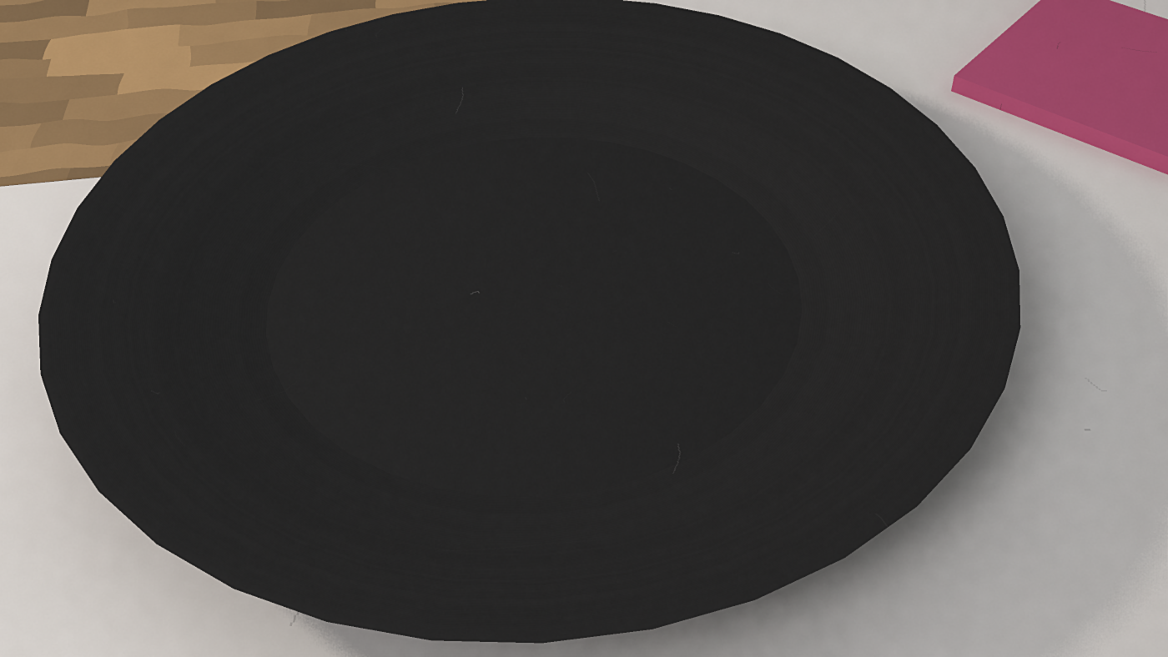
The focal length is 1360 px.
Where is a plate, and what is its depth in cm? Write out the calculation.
Position in the image: (529, 319)
Edge pixels: (38, 321), (1019, 321)
Apparent size = 1019 − 38 = 981 px
Real size ≈ 26.0 cm
Distance = focal length × real size / apparent size = 1360 × 26.0 / 981 = 36.0 cm
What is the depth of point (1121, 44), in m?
0.487
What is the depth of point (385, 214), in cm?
42.8
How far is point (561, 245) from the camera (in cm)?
41.5
